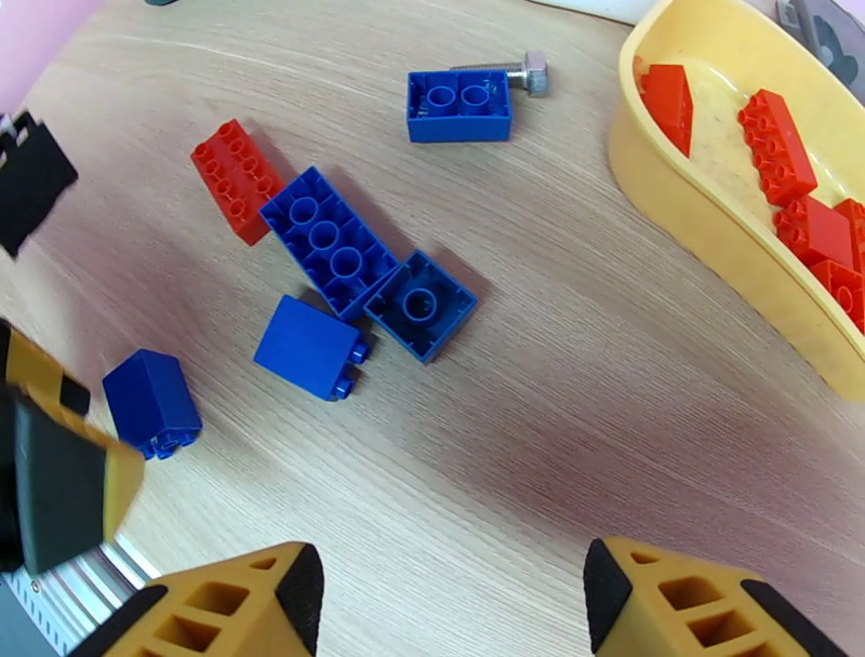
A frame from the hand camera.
(1) Suppose the red brick @ (x=233, y=178) gets towed away from the silver screw @ (x=508, y=70). Which side of the red brick @ (x=233, y=178) is at the front, left or right?
Solution: left
(2) Which side of the long blue brick @ (x=330, y=240) is its far side from the gripper, left or right, as the camera sees it?
Solution: left
(3) In an unmirrored copy of the camera image, which side of the long blue brick @ (x=330, y=240) would the silver screw @ (x=508, y=70) appear on: right or left?
Solution: right
